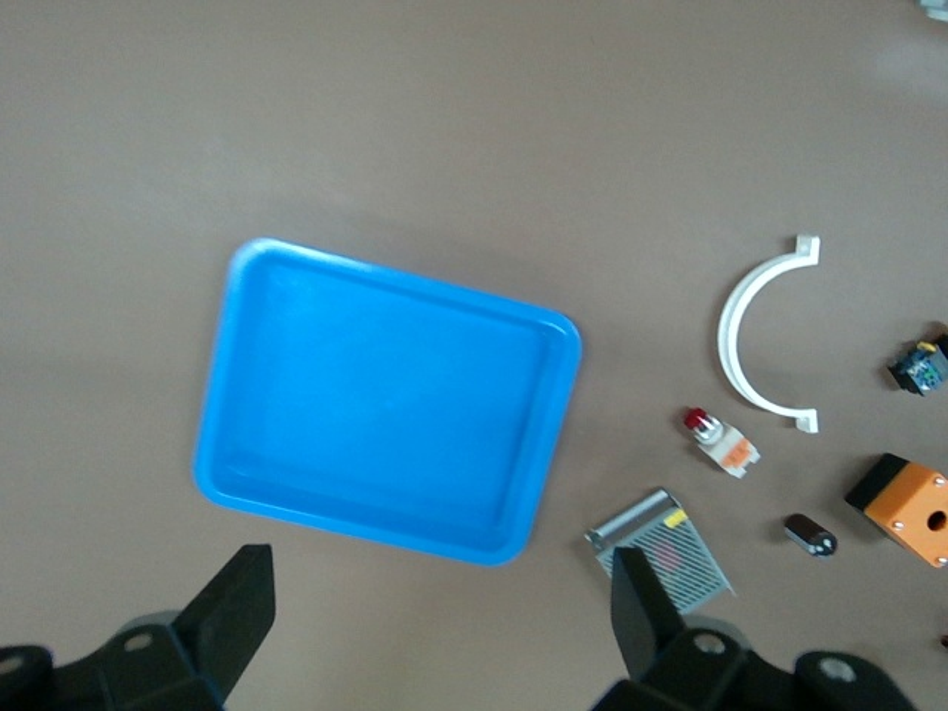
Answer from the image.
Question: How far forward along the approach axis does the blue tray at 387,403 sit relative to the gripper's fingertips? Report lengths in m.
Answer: 0.414 metres

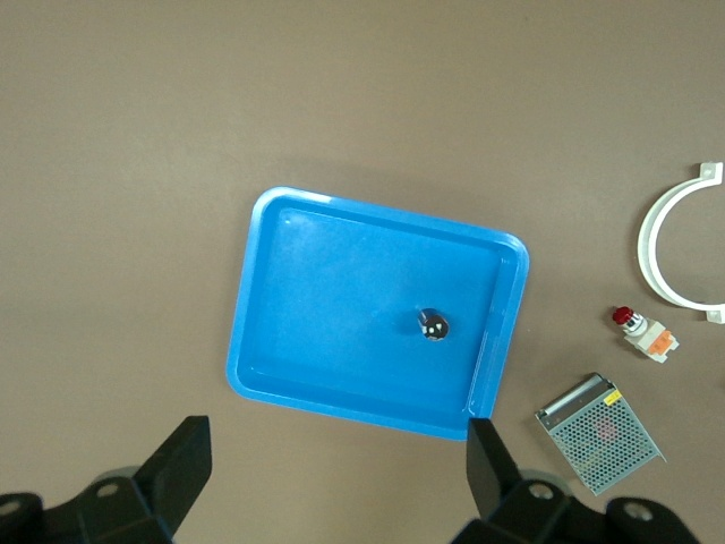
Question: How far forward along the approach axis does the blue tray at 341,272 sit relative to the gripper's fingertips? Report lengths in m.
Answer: 0.393 metres

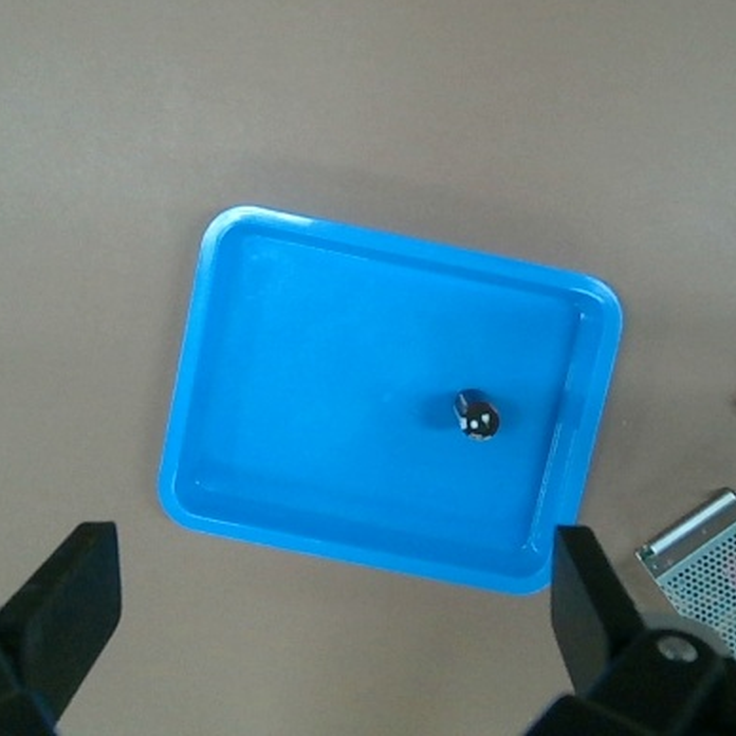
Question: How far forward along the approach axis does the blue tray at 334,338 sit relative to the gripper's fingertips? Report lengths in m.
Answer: 0.440 metres

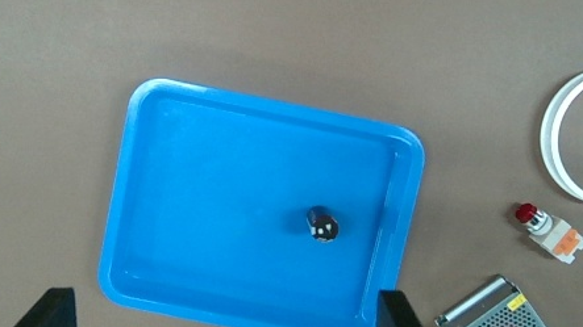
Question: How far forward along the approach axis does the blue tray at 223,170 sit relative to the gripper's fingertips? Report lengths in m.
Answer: 0.431 metres

